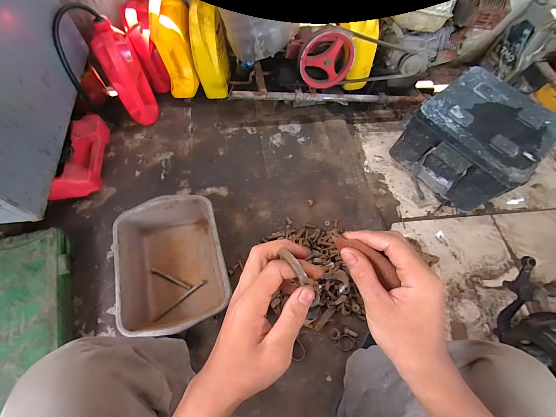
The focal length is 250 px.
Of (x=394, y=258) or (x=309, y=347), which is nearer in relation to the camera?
(x=394, y=258)

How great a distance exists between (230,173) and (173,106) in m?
0.379

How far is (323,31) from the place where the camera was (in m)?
0.784

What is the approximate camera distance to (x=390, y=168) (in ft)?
3.224

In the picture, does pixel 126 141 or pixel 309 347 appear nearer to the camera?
pixel 309 347

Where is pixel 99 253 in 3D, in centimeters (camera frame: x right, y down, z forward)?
(-53.6, 13.5, 76.4)

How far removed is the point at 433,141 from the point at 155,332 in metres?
0.967

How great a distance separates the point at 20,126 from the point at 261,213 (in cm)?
62.6

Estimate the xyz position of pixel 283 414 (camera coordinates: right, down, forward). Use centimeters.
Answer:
(1.3, 50.3, 62.3)

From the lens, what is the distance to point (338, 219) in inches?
33.57

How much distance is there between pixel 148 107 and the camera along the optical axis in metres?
0.937

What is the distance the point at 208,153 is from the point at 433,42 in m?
0.897

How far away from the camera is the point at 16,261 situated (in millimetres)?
669

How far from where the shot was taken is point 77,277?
0.728 meters

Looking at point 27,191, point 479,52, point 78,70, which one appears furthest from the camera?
point 479,52

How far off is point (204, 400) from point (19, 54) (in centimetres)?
82.0

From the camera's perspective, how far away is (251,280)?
0.749 ft

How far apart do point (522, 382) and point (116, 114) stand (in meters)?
1.257

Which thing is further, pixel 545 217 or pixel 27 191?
pixel 545 217

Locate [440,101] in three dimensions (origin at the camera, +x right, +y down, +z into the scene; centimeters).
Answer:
(53.2, -35.1, 83.4)

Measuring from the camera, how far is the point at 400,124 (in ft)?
3.482

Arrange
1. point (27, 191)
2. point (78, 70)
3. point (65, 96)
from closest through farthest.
point (27, 191)
point (65, 96)
point (78, 70)

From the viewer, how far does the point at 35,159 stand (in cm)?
60.4
